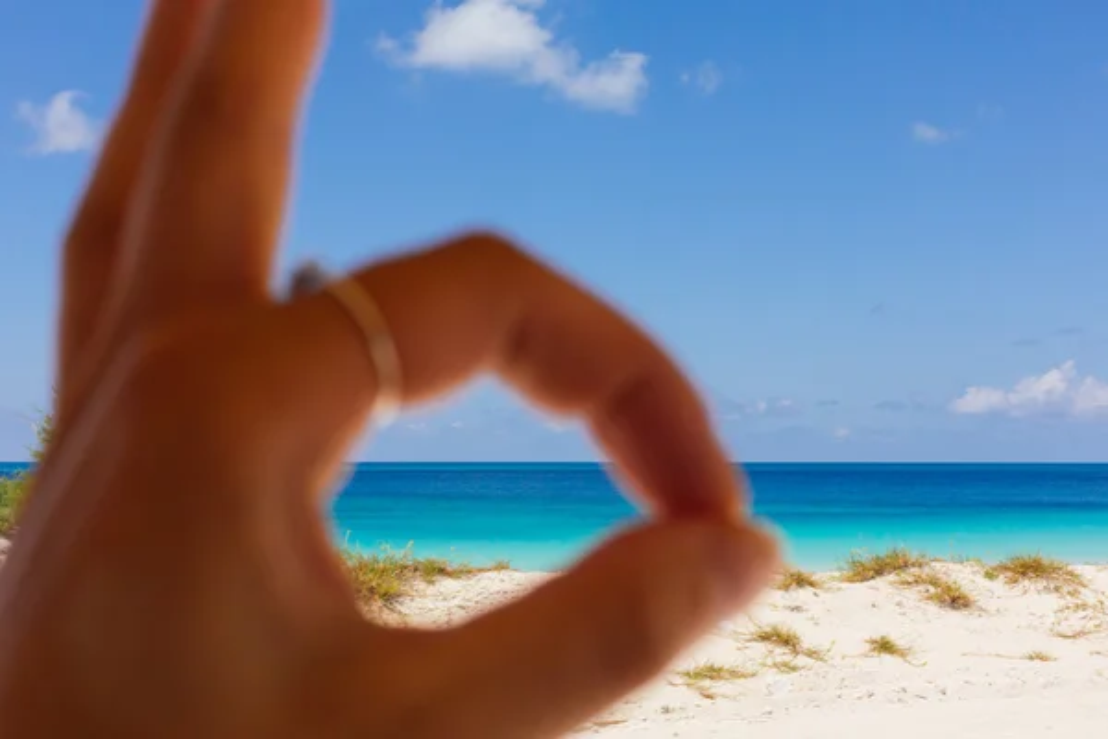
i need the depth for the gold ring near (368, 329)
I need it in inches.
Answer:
Approx. 8 in
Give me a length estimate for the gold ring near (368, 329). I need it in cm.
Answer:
Approx. 2 cm
